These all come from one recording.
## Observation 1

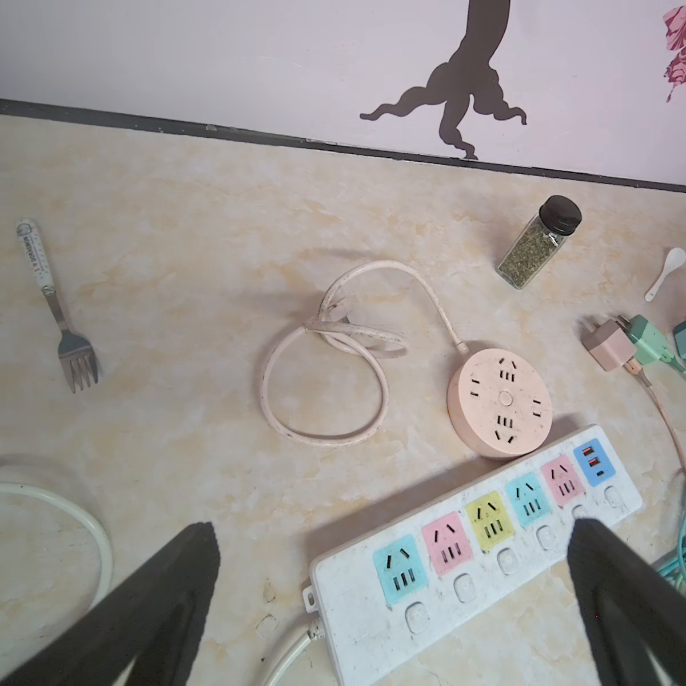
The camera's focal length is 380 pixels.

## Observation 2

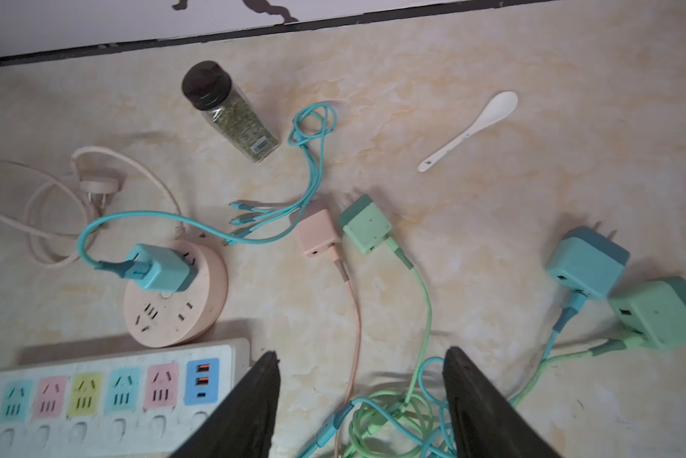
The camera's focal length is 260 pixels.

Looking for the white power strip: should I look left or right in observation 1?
right
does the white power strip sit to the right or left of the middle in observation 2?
left
